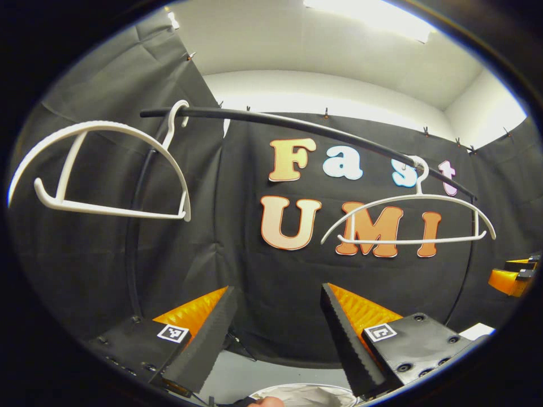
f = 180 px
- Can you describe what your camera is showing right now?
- Two white hangers hang from a black bar in front of dark curtains with colourful letters on them, and gripper fingers with orange parts reach in from below.
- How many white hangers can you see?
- There are two white hangers.
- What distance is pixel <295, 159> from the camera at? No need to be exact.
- approx. 104 centimetres
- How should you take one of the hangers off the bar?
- Grip it gently near the hook and lift it up until the hook clears the bar.
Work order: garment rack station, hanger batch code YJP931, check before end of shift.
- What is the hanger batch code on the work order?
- It's YJP931.
